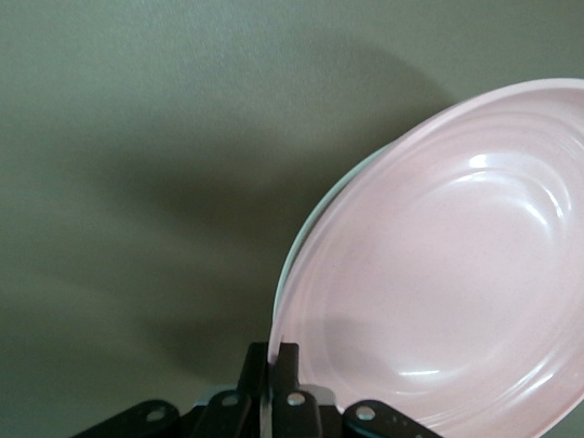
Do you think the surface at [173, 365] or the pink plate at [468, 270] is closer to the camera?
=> the pink plate at [468, 270]
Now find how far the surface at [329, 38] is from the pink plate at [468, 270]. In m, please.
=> 0.122 m
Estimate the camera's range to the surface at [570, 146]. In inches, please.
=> 6.6 in
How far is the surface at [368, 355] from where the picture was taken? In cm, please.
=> 18.9 cm
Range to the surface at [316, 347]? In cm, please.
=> 17.8 cm
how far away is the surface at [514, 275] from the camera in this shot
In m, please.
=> 0.192 m
